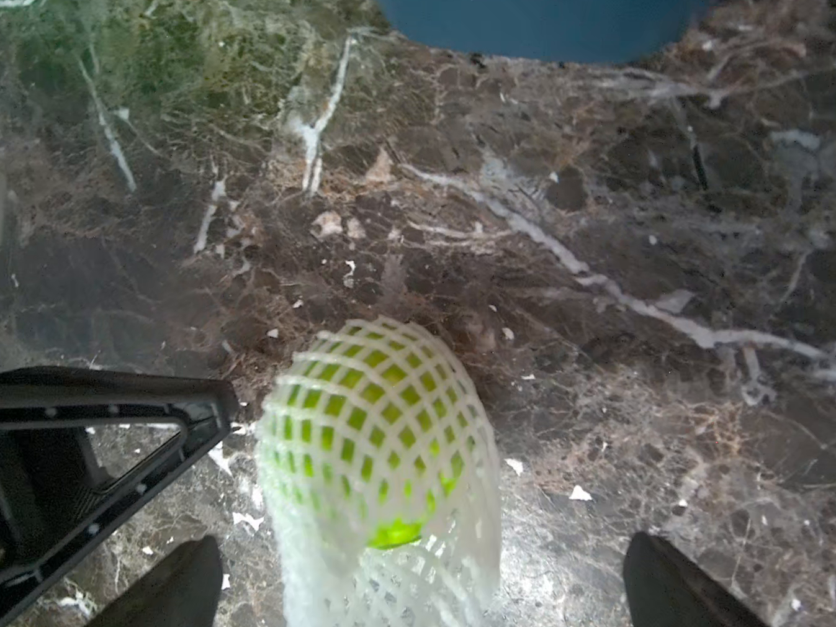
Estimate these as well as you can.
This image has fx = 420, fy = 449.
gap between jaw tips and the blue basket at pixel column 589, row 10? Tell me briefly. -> Approximately 15.5cm.
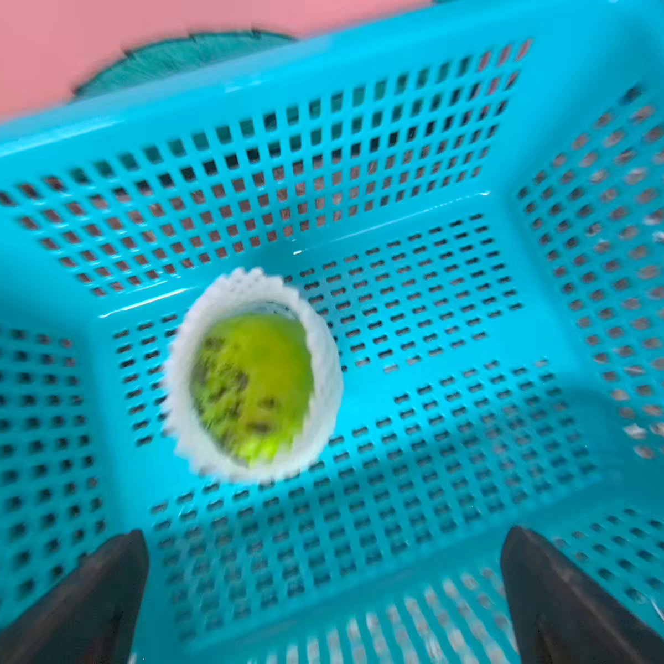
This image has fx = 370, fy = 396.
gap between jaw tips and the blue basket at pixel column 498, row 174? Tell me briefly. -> Approximately 24.3cm.
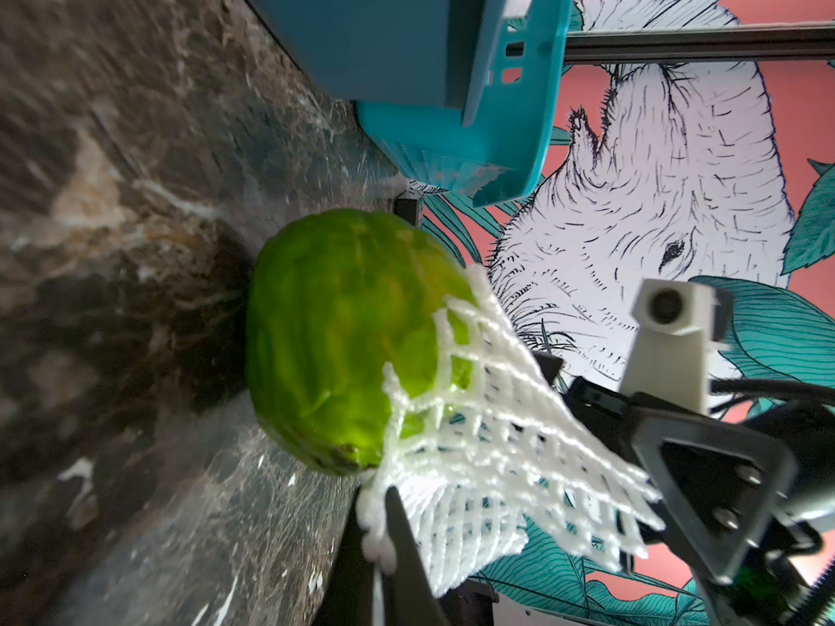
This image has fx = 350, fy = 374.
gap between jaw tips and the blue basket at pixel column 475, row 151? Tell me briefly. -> Approximately 17.3cm.
